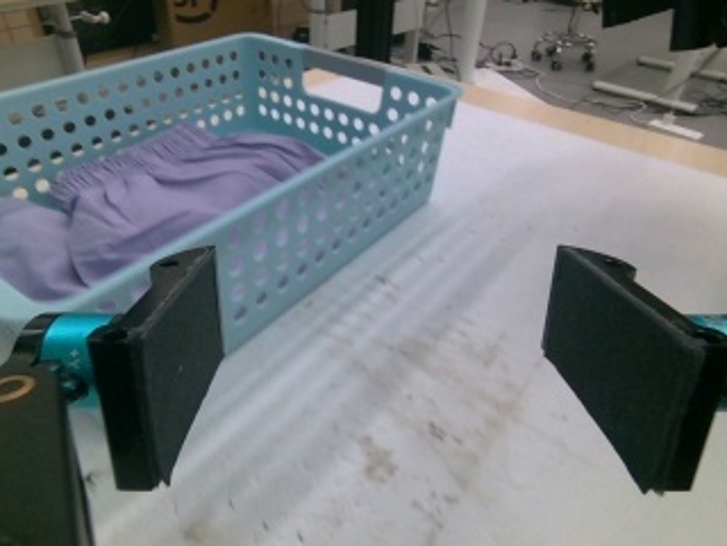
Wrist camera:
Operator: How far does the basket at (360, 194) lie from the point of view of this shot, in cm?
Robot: approx. 28.1 cm
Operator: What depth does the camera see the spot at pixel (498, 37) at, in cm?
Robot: approx. 306.3 cm
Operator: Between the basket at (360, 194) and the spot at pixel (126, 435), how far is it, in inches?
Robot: approx. 8.8 in
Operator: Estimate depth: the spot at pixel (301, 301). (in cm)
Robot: approx. 28.3 cm
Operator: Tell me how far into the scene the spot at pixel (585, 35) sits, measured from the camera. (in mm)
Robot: approx. 2961 mm
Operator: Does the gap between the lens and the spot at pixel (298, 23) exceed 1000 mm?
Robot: yes
